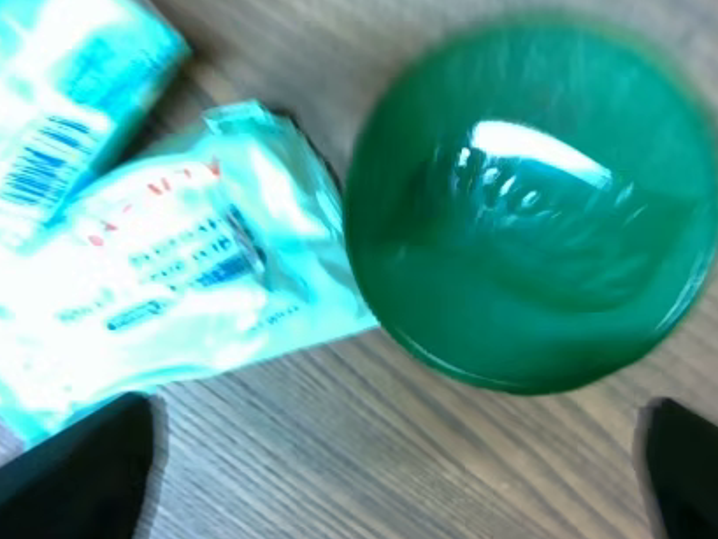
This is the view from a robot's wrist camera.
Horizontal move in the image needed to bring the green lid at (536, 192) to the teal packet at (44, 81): left.
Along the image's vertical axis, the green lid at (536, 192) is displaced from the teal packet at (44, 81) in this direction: down.
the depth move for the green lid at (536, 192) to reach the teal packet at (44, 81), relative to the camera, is farther
